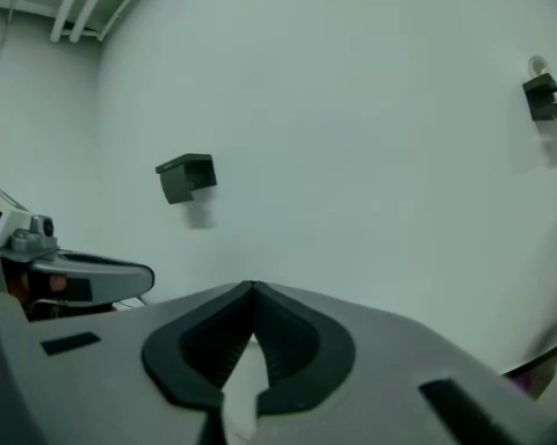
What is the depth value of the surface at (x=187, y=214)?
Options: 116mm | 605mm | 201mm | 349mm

605mm

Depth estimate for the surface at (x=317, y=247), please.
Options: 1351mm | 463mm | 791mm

463mm

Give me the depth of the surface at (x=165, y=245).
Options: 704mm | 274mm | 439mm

704mm

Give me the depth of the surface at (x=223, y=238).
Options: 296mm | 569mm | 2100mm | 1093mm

569mm

